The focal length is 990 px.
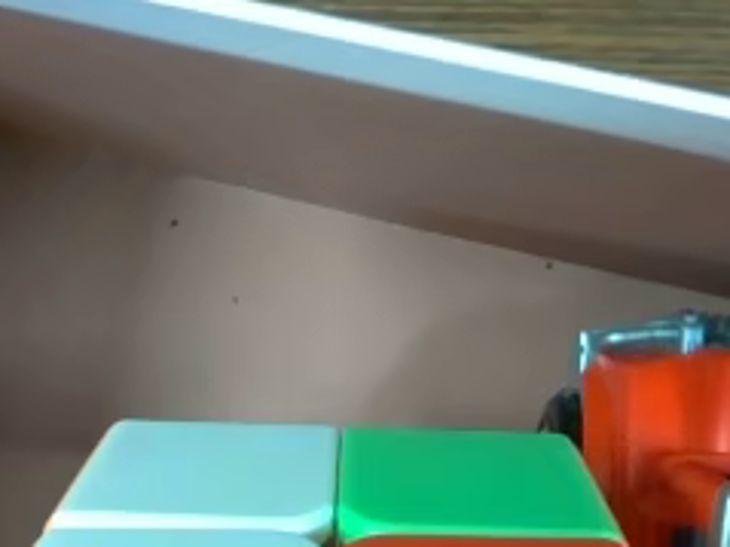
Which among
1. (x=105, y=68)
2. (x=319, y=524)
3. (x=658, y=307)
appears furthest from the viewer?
(x=658, y=307)

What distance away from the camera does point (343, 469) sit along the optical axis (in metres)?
0.10

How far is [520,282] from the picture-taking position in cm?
17.4

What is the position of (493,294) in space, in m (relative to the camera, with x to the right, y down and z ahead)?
(0.022, 0.004, 0.174)

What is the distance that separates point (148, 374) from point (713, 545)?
0.10 meters

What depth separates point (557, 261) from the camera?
0.571 feet

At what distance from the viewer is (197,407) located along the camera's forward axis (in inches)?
6.83

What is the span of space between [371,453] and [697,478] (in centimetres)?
4.8

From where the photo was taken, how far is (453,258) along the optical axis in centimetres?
17.5

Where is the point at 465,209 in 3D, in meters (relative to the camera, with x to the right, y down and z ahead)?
(0.015, -0.009, 0.147)

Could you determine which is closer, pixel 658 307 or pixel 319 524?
pixel 319 524

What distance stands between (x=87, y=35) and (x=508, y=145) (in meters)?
0.04

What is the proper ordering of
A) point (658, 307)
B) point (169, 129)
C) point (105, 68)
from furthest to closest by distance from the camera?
point (658, 307) > point (169, 129) > point (105, 68)

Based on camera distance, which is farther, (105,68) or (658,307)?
(658,307)

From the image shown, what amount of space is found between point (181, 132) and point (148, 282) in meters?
0.05

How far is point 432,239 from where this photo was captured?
17.5 centimetres

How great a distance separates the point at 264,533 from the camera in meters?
0.08

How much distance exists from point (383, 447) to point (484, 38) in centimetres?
10.0

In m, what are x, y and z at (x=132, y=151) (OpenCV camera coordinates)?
(-0.040, -0.021, 0.169)

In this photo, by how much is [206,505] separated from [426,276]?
0.09 m

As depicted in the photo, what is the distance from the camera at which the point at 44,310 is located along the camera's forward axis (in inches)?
6.96

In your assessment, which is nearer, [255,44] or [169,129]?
[255,44]

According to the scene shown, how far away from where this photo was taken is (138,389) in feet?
0.57
